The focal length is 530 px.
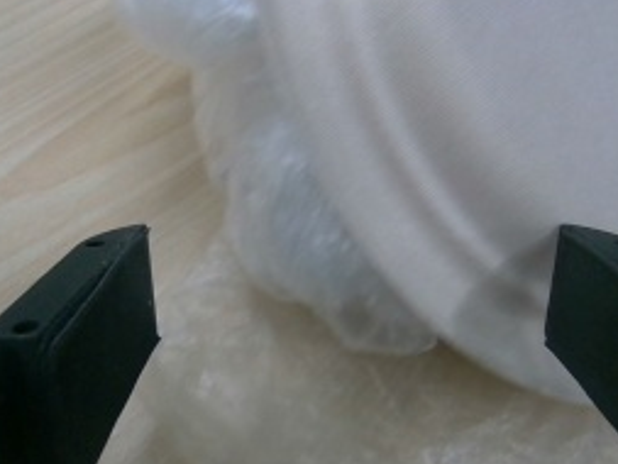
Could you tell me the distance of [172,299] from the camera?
0.135 metres

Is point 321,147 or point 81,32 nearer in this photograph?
point 321,147

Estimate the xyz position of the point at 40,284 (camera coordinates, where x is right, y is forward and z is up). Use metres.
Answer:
(-0.038, 0.074, -0.007)

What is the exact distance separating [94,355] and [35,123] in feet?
0.371

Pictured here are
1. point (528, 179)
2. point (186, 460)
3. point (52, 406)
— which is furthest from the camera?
point (186, 460)

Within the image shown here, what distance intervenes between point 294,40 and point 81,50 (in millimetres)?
129

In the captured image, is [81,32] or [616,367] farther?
[81,32]

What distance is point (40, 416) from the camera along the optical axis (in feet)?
0.205

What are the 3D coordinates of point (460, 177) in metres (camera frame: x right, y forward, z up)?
(0.023, 0.080, 0.008)

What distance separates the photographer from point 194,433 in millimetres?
120

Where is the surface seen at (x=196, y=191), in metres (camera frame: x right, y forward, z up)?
(-0.032, 0.151, 0.012)

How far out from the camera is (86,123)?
0.160 metres

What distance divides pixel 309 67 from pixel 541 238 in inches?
1.82

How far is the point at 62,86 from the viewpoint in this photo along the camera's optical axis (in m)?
0.167

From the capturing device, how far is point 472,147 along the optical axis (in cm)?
8.0

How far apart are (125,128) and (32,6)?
0.069 m

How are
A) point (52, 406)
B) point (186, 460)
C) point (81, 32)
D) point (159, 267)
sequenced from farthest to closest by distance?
point (81, 32) → point (159, 267) → point (186, 460) → point (52, 406)

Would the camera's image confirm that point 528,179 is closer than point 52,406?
No

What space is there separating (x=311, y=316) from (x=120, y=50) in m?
0.113

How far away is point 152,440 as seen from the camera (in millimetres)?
119

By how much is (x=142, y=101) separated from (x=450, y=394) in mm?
124

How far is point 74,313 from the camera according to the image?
6.8 cm

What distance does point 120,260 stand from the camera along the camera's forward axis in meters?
0.081
